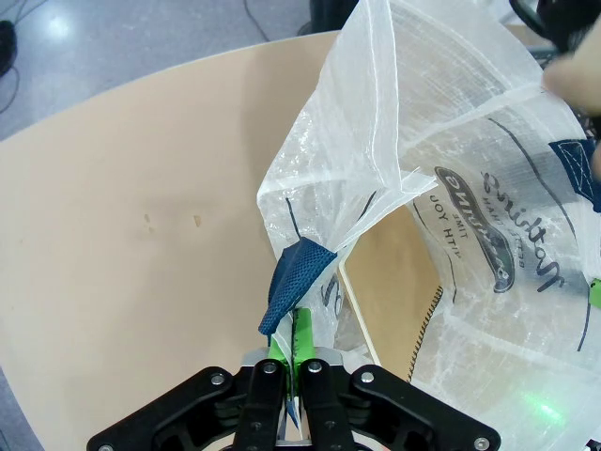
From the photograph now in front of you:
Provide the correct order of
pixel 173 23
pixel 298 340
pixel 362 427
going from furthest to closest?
1. pixel 173 23
2. pixel 298 340
3. pixel 362 427

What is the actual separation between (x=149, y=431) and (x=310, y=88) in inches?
15.31

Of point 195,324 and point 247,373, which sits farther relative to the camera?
point 195,324

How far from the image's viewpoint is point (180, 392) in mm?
93

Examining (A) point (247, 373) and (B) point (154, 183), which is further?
(B) point (154, 183)

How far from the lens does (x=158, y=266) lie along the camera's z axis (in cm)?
36.5

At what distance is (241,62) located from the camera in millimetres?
376

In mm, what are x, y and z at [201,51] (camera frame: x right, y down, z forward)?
(-409, -741, 1243)

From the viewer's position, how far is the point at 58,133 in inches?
13.56

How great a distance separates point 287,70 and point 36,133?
0.34 metres

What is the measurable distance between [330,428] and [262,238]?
311 millimetres

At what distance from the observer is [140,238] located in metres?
0.36

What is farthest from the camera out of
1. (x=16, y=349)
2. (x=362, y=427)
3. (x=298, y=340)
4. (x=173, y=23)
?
(x=173, y=23)

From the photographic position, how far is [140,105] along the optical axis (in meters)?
0.36

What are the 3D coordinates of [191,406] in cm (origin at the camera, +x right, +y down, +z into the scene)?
(-3.2, 5.2, 8.8)

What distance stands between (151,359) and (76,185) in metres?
0.23

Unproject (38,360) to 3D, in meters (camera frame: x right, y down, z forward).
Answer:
(-0.350, 0.174, 0.338)

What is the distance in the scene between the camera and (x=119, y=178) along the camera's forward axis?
1.173 ft

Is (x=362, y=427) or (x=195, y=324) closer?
(x=362, y=427)

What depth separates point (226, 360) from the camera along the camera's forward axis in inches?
14.79

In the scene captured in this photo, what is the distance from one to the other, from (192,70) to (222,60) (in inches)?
1.48

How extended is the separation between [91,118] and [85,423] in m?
0.40

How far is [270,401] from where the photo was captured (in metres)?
0.09
